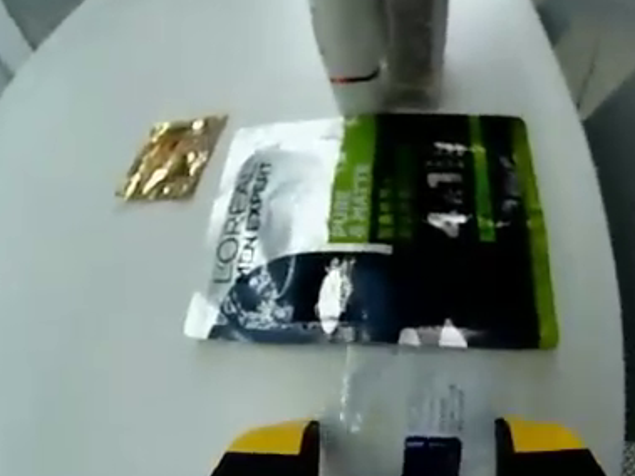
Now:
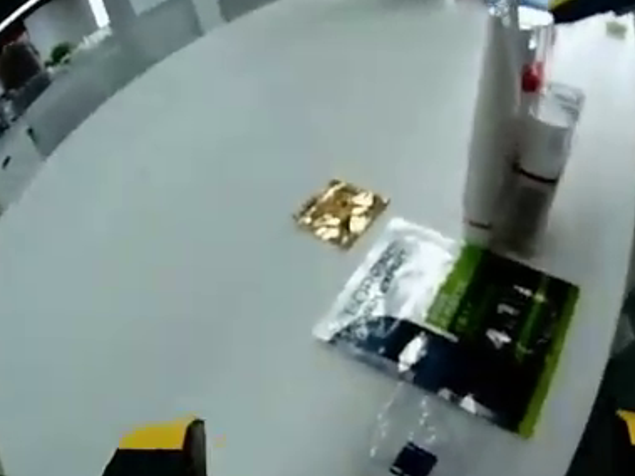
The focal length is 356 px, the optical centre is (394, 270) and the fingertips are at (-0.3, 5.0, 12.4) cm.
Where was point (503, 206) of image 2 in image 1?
[381, 34]
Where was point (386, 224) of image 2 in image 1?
[231, 142]
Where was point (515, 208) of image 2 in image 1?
[397, 26]
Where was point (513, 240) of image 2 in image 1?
[410, 90]
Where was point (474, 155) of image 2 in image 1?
out of view
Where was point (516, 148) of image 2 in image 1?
out of view
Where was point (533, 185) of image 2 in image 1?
out of view
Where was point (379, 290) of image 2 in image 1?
[249, 230]
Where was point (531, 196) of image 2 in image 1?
[416, 1]
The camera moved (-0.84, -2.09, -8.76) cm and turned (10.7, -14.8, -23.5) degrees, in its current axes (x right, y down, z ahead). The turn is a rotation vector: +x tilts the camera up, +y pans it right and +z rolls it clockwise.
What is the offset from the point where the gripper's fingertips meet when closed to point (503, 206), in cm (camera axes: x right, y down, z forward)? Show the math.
Match in image 1: (381, 34)
Lens distortion: too large to triangulate
Estimated depth ~ 22.4 cm
Right of the camera ~ 7.1 cm
Down from the camera ~ -4.2 cm
From the fingertips = (right, down, depth) - fingertips = (7.1, -4.2, 22.4) - (-0.3, 5.0, 12.4) = (7.4, -9.2, 10.0) cm
Between the fingers? no
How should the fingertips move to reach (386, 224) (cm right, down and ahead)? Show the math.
Match in image 1: (231, 142)
Lens distortion: too large to triangulate
Estimated depth ~ 29.3 cm
Right of the camera = (x - centre x) * depth / focal length = (386 - 394) * 29.3 / 356 = -0.7 cm
Down from the camera = (y - centre y) * depth / focal length = (224 - 270) * 29.3 / 356 = -3.8 cm
From the fingertips = (right, down, depth) - fingertips = (-0.7, -3.8, 29.3) - (-0.3, 5.0, 12.4) = (-0.4, -8.8, 16.9) cm
Between the fingers? no
